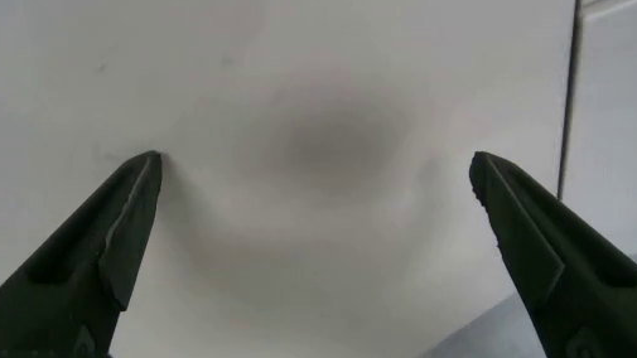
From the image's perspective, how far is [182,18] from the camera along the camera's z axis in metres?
0.12

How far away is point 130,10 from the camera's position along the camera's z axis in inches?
4.63

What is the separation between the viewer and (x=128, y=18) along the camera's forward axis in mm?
117

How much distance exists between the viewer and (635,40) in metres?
0.17

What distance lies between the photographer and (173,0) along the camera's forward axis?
0.12 metres
